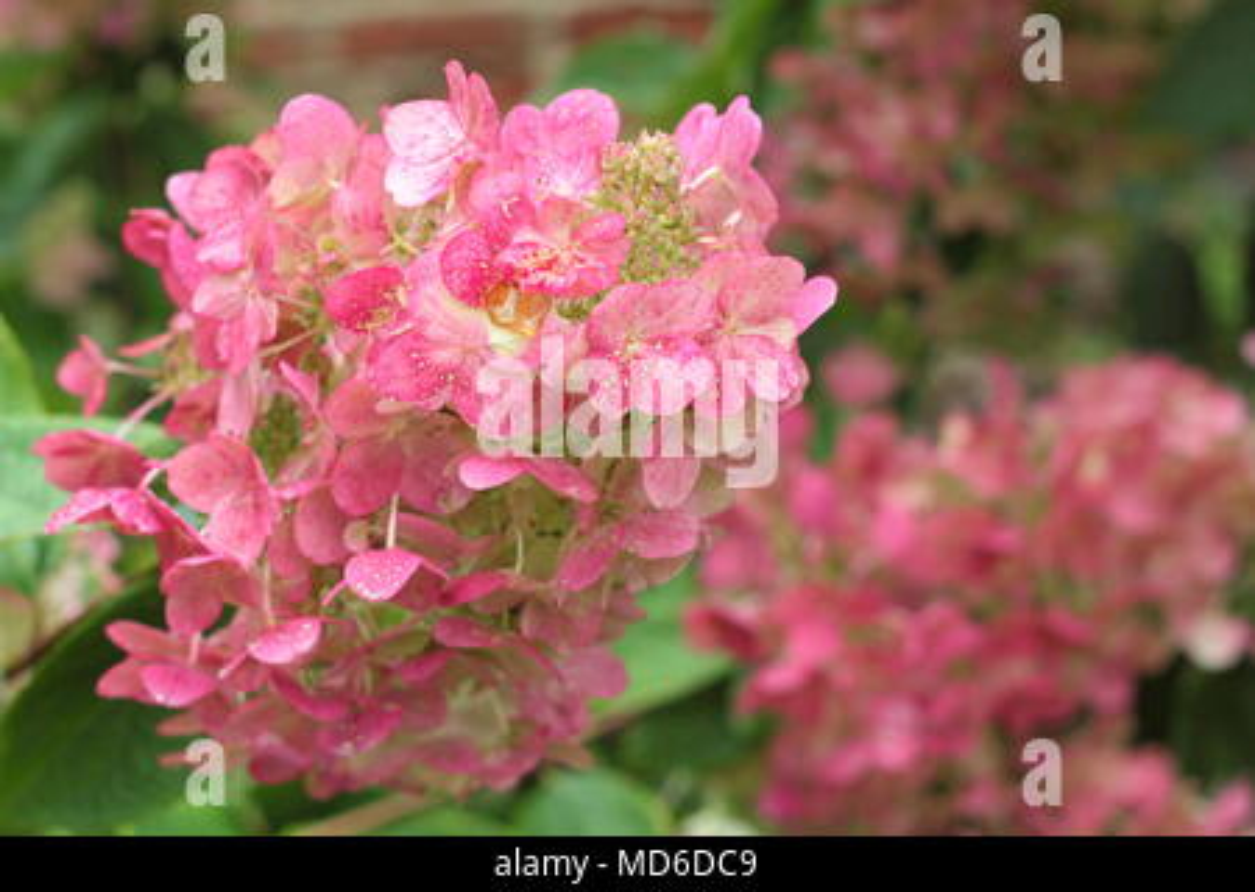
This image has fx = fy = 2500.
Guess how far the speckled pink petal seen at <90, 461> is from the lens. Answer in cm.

~53.7 cm

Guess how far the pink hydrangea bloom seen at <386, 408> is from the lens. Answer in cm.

~49.1 cm

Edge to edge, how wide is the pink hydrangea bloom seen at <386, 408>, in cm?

~13.1 cm

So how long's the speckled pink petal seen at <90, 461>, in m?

~0.024 m

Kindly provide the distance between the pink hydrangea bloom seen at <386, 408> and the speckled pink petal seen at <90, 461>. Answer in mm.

~82 mm

